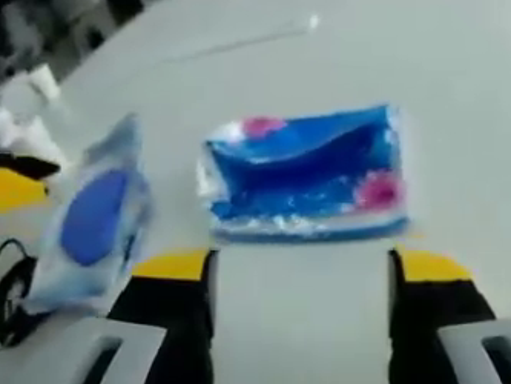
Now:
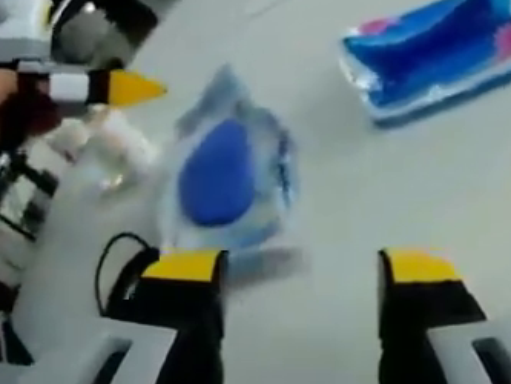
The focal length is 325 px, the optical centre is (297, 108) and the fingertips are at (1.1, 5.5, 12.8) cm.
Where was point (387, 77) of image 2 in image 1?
[241, 189]
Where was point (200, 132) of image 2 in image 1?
[95, 170]
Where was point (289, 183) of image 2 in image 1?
[130, 256]
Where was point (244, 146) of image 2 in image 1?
[119, 201]
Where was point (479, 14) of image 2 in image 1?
[358, 149]
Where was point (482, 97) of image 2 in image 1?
[323, 245]
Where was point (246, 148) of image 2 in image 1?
[119, 203]
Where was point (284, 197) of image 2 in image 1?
[124, 265]
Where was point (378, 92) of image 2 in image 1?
[224, 203]
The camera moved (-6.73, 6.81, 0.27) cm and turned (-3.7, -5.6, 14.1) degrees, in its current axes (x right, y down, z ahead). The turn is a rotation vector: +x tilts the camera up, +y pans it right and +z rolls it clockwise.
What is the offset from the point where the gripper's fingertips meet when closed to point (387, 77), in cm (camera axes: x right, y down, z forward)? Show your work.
Match in image 1: (241, 189)
Lens distortion: small
With the camera's turn undone = (241, 189) rotated by (3.7, 5.6, -14.1) degrees = (292, 174)
Parallax in y = 174 - 77 = 97 px
Pixels from centre = 174 - 108 = 66 px
Depth = (focal length × move down - pixels from centre × move ahead) / parallax = (325 × 6.81 - 66 × 0.27) / 97 = (2213.25 - 17.82) / 97 = 2195.43 / 97 = 22.6 cm
Right of the camera = (x - centre x) × depth / focal length = (387 - 297) × 22.6 / 325 = 6.3 cm
Down from the camera = (y - centre y) × depth / focal length = (77 - 108) × 22.6 / 325 = -2.2 cm
Offset = (right, down, depth) - fingertips = (6.3, -2.2, 22.6) - (1.1, 5.5, 12.8) = (5.2, -7.7, 9.8) cm
Between the fingers? no
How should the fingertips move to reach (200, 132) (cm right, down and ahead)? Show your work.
Match in image 1: (95, 170)
Lens distortion: too large to triangulate
Depth by eye ≈ 32.2 cm
Right of the camera ≈ -10.0 cm
Down from the camera ≈ 2.5 cm
Offset = (right, down, depth) - fingertips = (-10.0, 2.5, 32.2) - (1.1, 5.5, 12.8) = (-11.1, -3.0, 19.4) cm
Between the fingers? no
